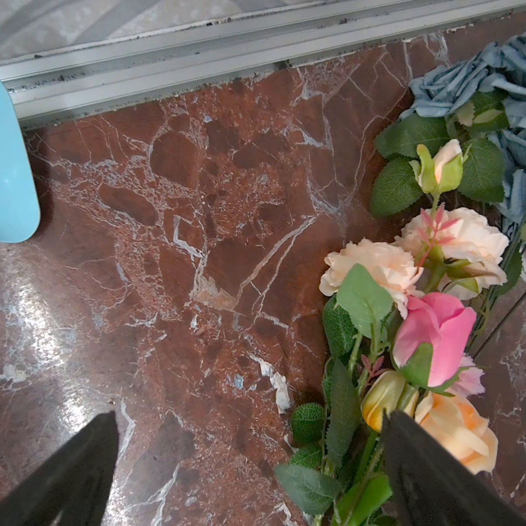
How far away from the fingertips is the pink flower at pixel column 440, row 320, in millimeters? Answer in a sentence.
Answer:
The Euclidean distance from the gripper fingertips to the pink flower at pixel column 440, row 320 is 145 mm.
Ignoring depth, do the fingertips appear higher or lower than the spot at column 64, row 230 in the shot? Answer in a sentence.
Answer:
In the shot, the fingertips appear lower than the spot at column 64, row 230.
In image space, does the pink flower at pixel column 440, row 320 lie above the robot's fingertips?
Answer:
Yes.
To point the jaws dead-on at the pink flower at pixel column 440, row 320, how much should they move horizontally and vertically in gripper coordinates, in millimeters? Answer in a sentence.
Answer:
Aligning the claw with the pink flower at pixel column 440, row 320 in the tool frame takes 116 mm to the right and 23 mm down.
